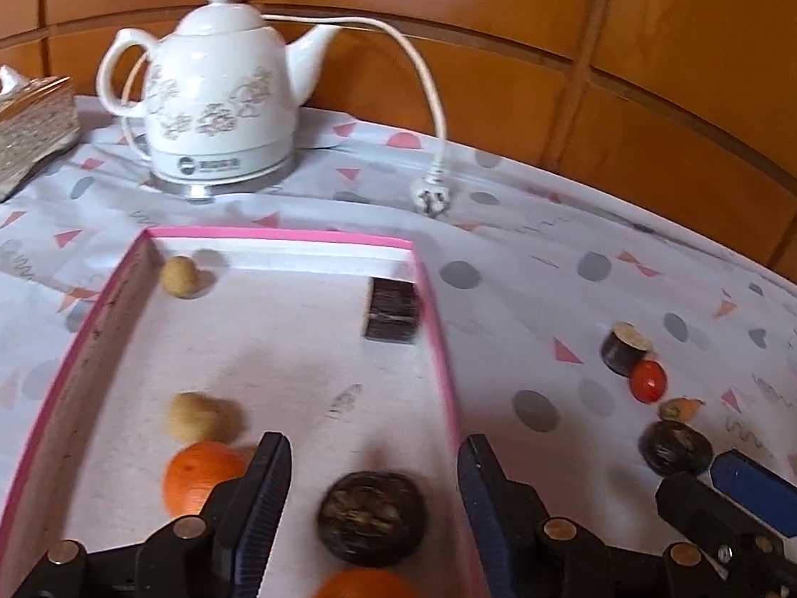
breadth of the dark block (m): 0.029
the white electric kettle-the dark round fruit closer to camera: dark round fruit
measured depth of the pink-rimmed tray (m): 0.229
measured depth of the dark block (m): 0.233
